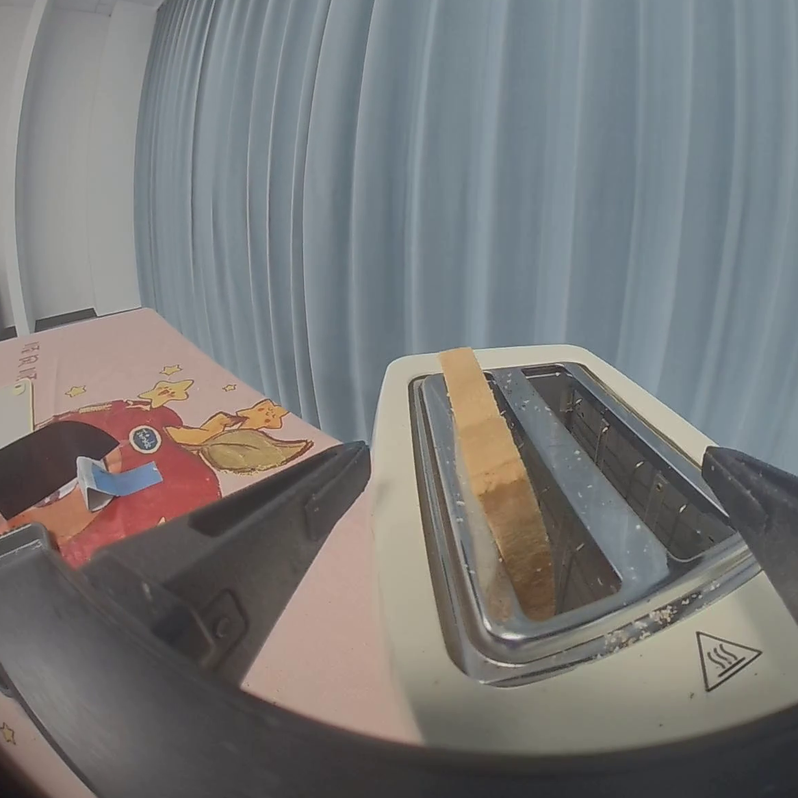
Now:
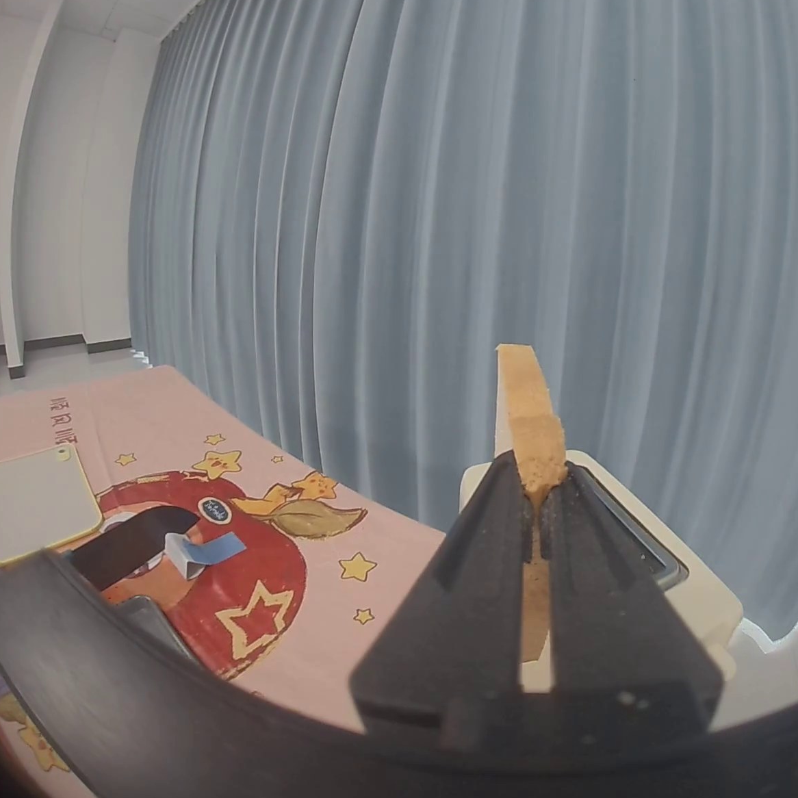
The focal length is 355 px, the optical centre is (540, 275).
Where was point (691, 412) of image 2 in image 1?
[716, 347]
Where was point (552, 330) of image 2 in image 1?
[557, 255]
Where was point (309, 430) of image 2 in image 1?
[304, 379]
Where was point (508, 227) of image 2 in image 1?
[503, 139]
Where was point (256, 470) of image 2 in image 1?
[204, 398]
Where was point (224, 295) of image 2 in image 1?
[221, 252]
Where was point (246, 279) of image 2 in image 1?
[242, 232]
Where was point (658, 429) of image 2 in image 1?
[678, 366]
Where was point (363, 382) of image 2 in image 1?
[355, 325]
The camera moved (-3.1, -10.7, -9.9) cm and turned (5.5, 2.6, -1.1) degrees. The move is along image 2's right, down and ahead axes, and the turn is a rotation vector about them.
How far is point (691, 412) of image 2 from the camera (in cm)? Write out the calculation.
Match in image 1: (716, 347)
Lens distortion: too large to triangulate
Estimated depth ≈ 78.8 cm
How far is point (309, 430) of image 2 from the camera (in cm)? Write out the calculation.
Match in image 1: (304, 379)
Lens distortion: too large to triangulate
Estimated depth ≈ 110.5 cm
